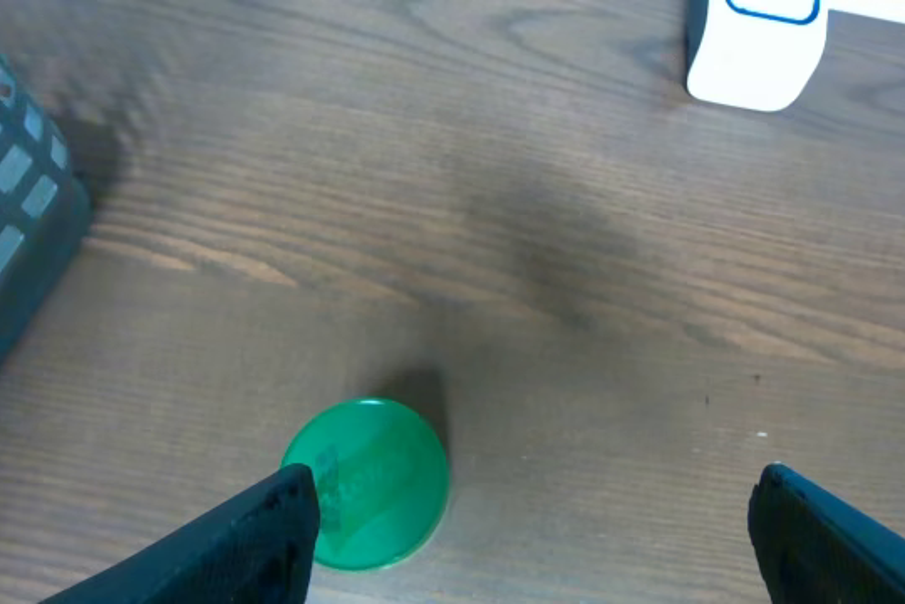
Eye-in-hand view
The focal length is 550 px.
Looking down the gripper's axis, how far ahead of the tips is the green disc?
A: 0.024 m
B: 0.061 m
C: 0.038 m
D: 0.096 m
D
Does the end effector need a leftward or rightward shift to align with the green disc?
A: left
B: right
A
